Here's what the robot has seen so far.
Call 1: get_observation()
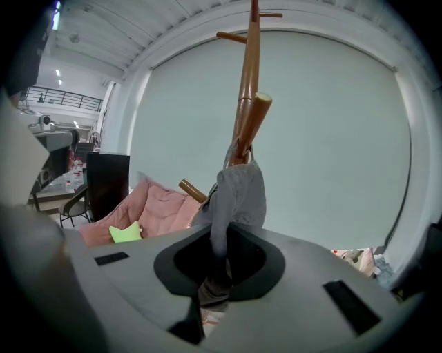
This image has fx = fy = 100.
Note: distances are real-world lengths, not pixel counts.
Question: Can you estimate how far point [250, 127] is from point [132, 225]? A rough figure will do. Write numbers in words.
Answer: one hundred two centimetres

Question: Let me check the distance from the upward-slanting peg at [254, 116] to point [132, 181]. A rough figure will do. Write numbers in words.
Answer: two hundred centimetres

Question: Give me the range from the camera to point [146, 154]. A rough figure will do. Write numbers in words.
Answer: one hundred twenty centimetres

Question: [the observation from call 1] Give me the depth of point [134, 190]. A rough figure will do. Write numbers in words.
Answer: eighty centimetres

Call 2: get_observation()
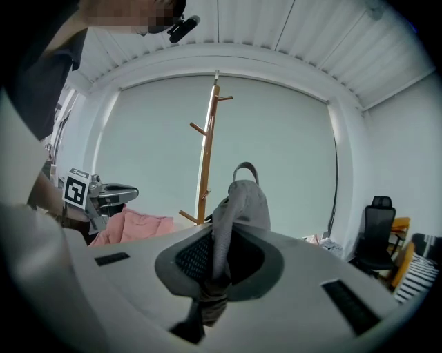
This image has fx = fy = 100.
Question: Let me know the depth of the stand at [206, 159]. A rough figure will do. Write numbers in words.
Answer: forty-five centimetres

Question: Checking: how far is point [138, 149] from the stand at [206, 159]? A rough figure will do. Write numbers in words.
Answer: one hundred thirteen centimetres

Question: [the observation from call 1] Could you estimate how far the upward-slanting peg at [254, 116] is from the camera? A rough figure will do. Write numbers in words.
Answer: ten centimetres

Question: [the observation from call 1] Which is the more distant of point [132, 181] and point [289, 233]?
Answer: point [132, 181]

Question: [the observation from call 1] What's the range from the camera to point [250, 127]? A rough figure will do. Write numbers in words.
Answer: twelve centimetres

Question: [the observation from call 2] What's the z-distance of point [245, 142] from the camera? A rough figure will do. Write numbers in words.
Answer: one hundred six centimetres

